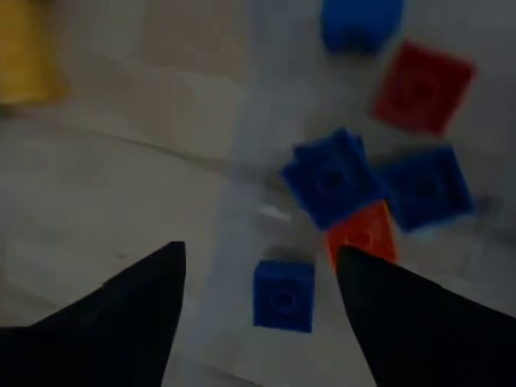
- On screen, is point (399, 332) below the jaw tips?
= yes
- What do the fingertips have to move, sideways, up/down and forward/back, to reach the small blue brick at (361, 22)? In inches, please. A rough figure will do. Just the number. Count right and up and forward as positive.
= 2, 3, 3
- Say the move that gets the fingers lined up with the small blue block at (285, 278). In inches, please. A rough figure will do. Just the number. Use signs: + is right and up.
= 1, -2
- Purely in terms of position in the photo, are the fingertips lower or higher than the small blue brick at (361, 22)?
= lower
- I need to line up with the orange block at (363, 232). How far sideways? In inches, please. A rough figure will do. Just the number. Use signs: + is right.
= 2
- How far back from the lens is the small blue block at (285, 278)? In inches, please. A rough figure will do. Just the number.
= 7
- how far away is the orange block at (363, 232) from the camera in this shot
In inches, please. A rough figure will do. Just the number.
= 7
